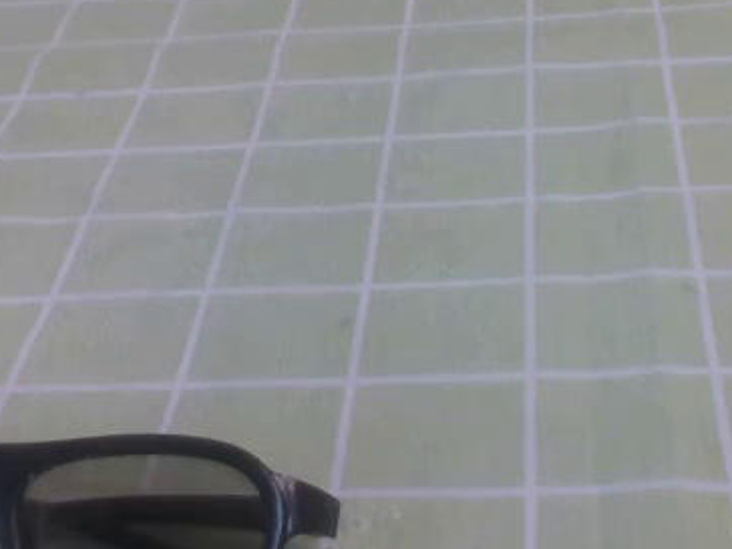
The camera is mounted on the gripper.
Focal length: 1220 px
| real distance the spot at (137, 71) to the spot at (443, 7) | 0.14 meters |
| closest to lens, the spot at (443, 7) or the spot at (169, 545) | the spot at (169, 545) |
| less depth (the spot at (714, 443) vs the spot at (137, 71)) | the spot at (714, 443) |
